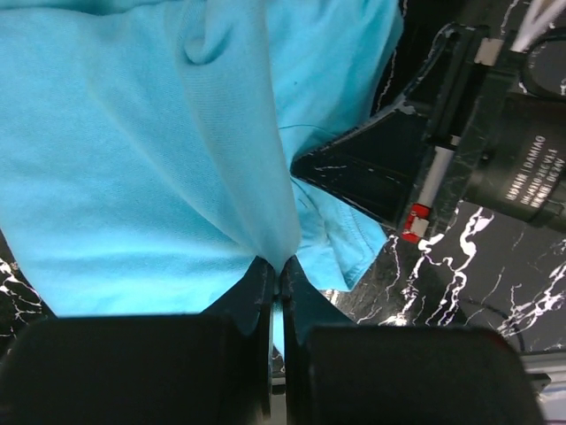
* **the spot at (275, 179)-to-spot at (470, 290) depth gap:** 21 centimeters
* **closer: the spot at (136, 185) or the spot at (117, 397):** the spot at (117, 397)
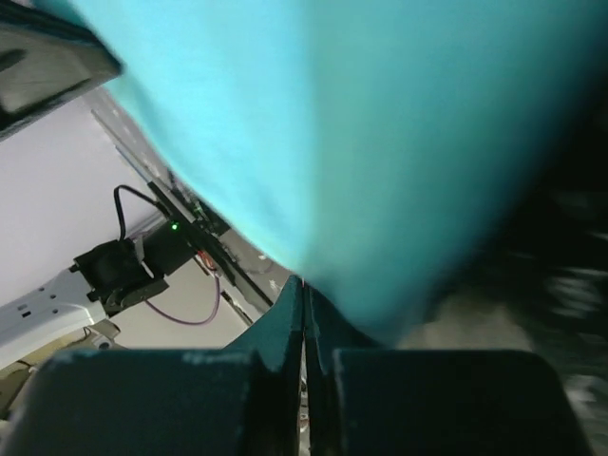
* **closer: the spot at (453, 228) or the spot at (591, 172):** the spot at (591, 172)
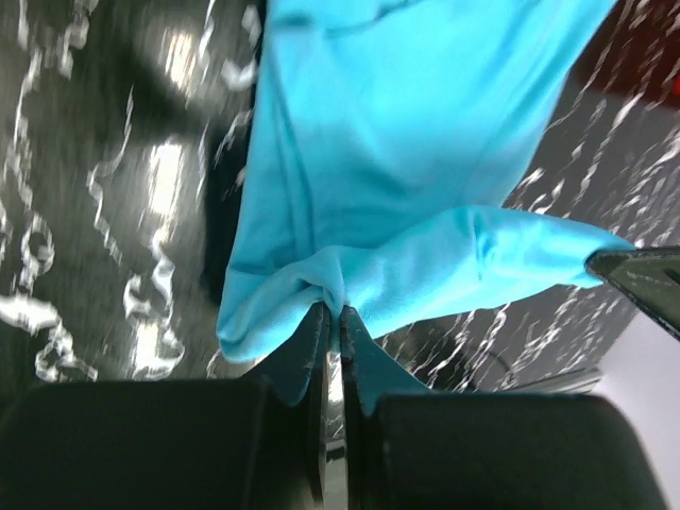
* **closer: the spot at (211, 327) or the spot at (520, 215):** the spot at (520, 215)
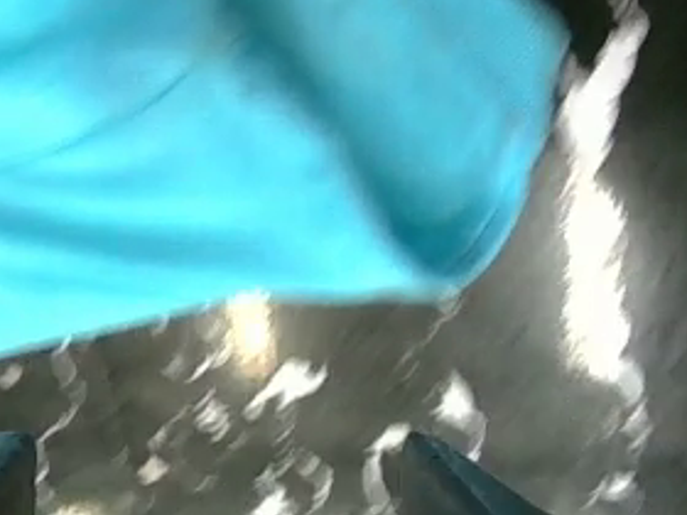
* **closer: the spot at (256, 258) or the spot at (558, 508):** the spot at (256, 258)
